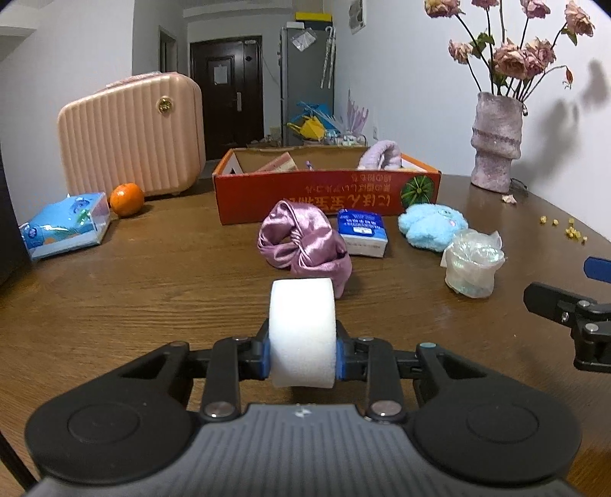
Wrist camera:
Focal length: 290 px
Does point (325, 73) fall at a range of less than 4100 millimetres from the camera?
yes

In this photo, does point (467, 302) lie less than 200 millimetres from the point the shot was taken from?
no

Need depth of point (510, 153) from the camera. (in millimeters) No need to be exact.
510 millimetres

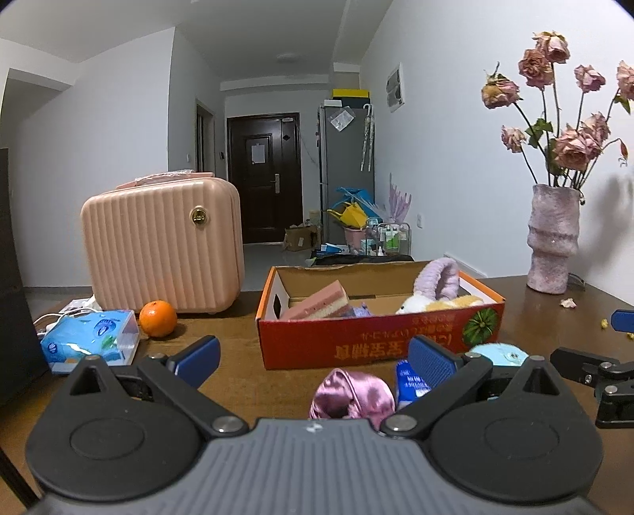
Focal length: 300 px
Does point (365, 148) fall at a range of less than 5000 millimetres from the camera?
yes

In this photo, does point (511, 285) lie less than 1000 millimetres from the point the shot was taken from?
yes

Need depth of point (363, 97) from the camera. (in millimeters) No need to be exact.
2806 millimetres

